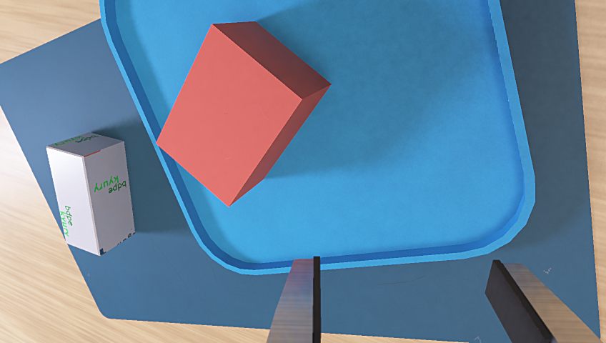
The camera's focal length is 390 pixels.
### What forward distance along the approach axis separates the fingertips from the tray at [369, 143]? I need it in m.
around 0.103 meters

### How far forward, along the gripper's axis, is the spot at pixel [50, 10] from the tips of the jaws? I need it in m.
around 0.180 meters

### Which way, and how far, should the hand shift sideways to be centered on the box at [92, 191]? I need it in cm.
left by 15.6 centimeters

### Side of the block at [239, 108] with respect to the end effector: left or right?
left

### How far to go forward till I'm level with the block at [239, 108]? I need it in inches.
around 3.4 inches

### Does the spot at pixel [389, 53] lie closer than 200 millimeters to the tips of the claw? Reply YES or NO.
YES

